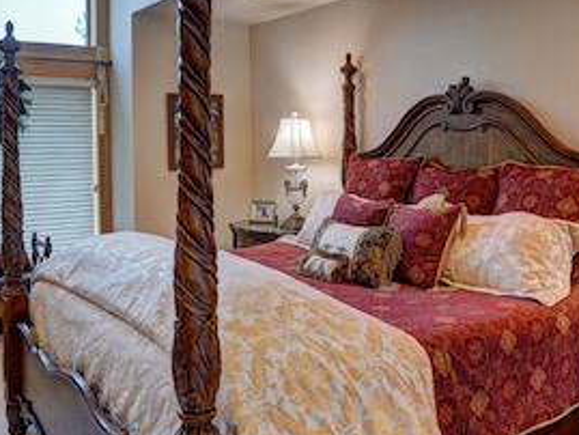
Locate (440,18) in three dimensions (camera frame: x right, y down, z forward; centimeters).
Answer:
(90, -120, 387)

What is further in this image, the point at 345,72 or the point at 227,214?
the point at 227,214

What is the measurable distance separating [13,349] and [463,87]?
2754 mm

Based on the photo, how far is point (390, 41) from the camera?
4195 millimetres

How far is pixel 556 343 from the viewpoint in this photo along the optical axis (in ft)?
8.61

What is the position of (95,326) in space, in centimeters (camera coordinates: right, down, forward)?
(-73, 40, 246)

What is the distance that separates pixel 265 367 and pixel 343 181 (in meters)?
2.88

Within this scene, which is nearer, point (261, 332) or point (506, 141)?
point (261, 332)

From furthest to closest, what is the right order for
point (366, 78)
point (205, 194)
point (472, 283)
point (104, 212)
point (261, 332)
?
point (104, 212) → point (366, 78) → point (472, 283) → point (261, 332) → point (205, 194)

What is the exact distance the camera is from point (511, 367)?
8.01 feet

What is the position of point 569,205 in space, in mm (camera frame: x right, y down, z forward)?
(1282, -66, 3081)

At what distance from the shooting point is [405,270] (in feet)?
9.68

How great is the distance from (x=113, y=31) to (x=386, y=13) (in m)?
2.30

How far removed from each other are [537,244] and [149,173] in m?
3.16

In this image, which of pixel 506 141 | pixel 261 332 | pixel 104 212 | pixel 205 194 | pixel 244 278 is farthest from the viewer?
pixel 104 212

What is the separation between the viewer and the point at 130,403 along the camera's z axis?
80.8 inches

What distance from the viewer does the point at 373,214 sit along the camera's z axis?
3249 mm

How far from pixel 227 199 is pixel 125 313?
10.7 ft

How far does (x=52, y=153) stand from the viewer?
16.9 feet

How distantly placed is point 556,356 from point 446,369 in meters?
0.65

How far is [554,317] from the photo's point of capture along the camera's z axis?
8.63 feet

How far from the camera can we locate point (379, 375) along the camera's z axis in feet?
6.49

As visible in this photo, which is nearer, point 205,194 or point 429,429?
point 205,194
